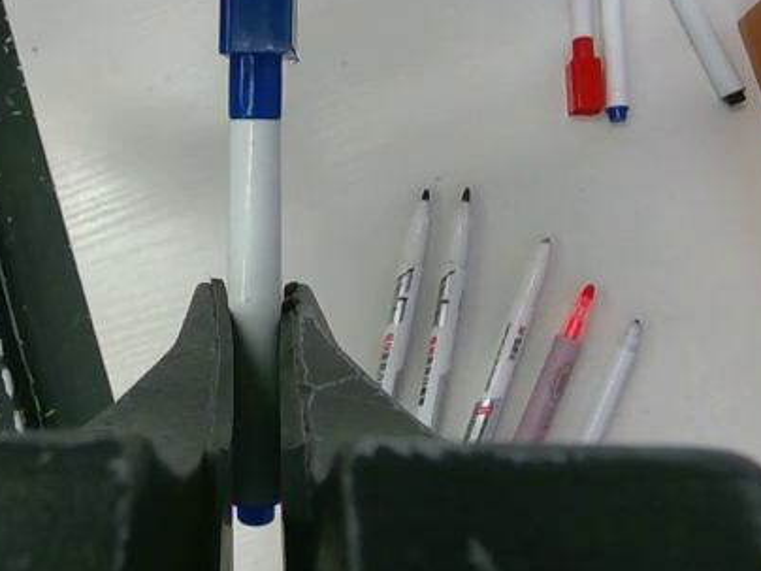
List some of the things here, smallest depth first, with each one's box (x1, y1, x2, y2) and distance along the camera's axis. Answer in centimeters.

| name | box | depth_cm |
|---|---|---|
| pink highlighter pen | [514, 285, 595, 443] | 30.3 |
| white marker pen | [416, 188, 471, 430] | 31.2 |
| white marker pen | [377, 190, 431, 398] | 31.5 |

